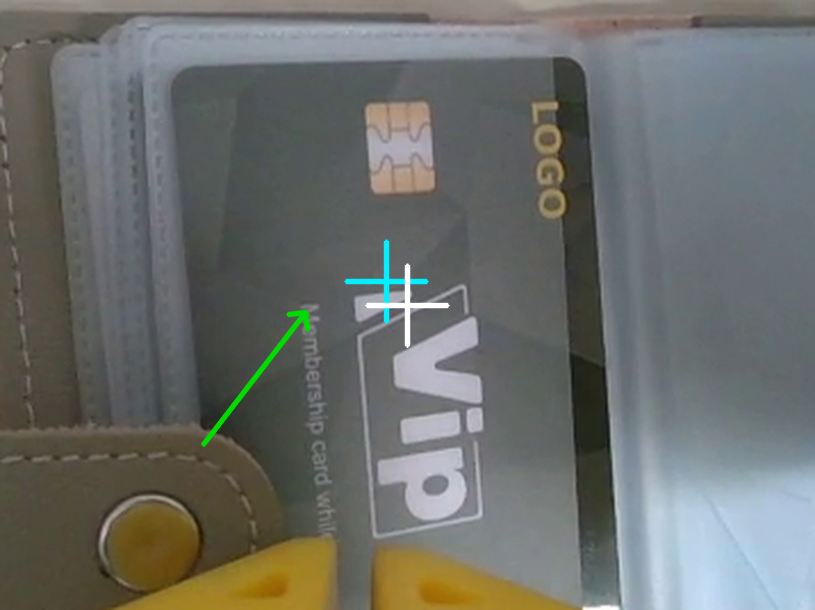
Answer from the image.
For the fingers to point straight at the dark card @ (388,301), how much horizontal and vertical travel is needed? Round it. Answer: 0cm to the right; 2cm up
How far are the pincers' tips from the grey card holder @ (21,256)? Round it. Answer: approx. 5cm
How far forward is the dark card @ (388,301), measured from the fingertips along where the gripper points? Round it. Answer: approx. 3cm
